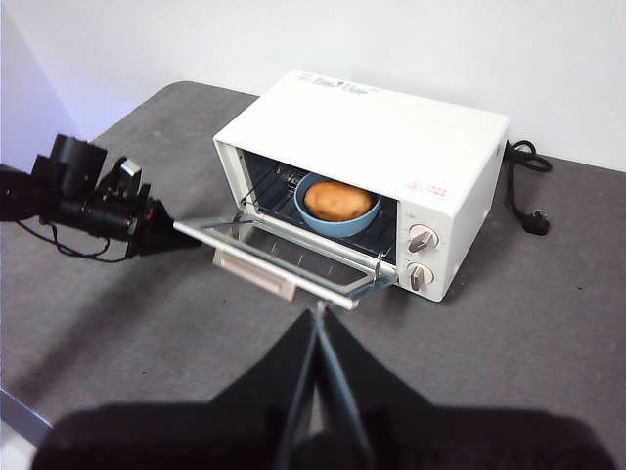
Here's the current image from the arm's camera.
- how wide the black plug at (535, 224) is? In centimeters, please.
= 3.7
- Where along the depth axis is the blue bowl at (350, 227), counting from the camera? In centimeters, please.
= 60.2
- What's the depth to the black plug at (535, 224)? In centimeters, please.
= 71.0
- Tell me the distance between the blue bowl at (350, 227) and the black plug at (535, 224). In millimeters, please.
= 322
